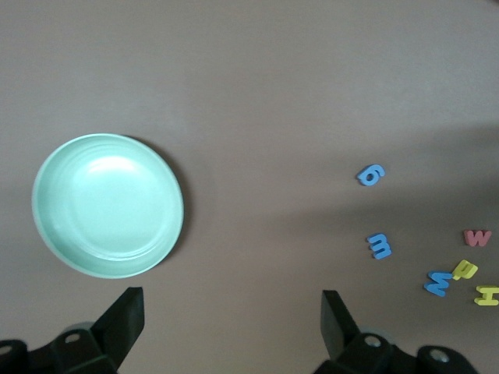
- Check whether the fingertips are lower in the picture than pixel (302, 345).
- no
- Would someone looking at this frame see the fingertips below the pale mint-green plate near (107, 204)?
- yes
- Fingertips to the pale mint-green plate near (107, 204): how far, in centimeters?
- 32.6 centimeters
